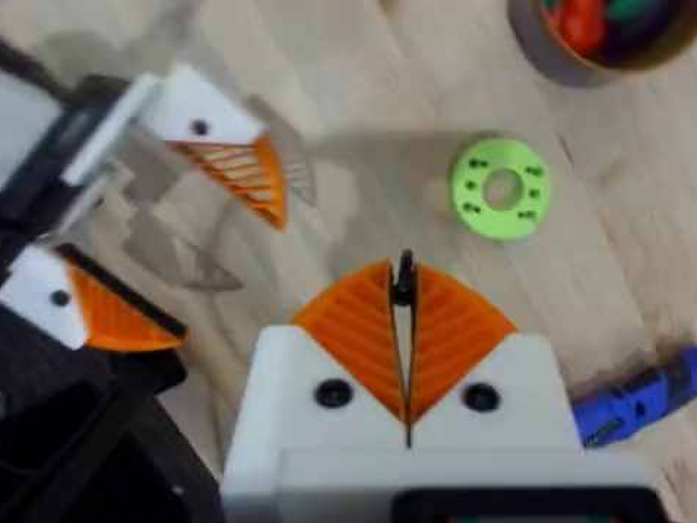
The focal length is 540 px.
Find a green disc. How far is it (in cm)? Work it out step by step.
Position in the image: (496, 154)
Endpoints: (500, 138), (500, 238)
Size in the image = 238 − 138 = 100 px
True size ≈ 8.8 cm
Depth = focal length × true size ÷ size in the image = 540 × 8.8 ÷ 100 = 47.5 cm
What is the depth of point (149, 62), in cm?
44.0
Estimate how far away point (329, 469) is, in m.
0.106
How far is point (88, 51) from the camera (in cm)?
43.4
